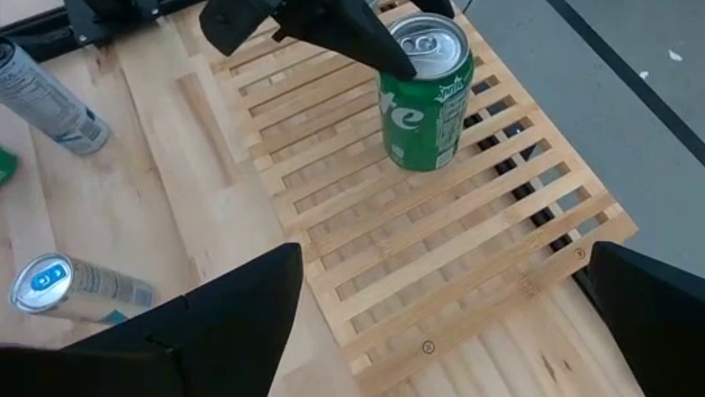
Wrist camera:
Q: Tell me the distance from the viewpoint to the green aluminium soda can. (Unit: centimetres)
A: 27
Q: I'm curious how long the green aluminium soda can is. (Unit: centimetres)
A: 12
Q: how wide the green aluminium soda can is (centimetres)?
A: 6
